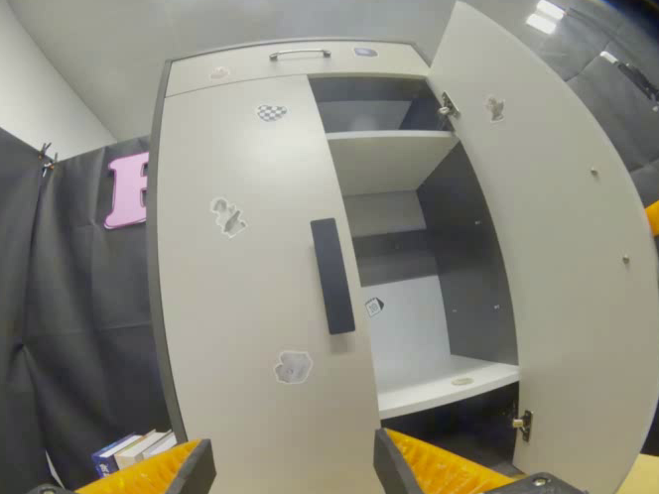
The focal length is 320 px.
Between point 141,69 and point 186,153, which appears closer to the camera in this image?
point 186,153

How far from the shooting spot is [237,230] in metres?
0.427

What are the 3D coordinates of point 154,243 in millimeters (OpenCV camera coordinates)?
(-252, -12, 411)

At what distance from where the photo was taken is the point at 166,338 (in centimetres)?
37.4

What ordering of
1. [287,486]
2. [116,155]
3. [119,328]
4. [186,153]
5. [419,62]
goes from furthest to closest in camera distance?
1. [116,155]
2. [119,328]
3. [419,62]
4. [186,153]
5. [287,486]

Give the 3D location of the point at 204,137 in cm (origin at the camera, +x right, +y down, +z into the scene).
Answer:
(-20.0, -21.5, 47.5)

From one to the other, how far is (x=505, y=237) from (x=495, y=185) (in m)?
0.097

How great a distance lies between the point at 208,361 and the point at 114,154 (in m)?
1.148

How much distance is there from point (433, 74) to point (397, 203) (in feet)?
1.311

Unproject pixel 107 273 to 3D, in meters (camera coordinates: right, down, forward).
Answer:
(-0.725, 0.078, 0.857)

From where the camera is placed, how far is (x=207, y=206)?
43.5 centimetres

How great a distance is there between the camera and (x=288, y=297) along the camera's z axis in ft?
1.329

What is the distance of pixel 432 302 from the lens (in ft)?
2.507

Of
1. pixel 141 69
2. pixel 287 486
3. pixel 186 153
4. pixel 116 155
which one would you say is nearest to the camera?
pixel 287 486

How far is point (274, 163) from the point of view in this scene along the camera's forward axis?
0.466 metres

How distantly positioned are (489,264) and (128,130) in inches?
111.70

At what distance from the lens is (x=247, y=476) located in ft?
1.065

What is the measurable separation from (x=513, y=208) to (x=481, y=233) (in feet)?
0.365

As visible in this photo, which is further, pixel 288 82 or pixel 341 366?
pixel 288 82

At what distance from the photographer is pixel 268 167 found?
1.519 ft

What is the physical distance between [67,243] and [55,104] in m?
1.385

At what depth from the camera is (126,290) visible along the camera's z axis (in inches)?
33.74

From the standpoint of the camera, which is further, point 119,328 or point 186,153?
point 119,328
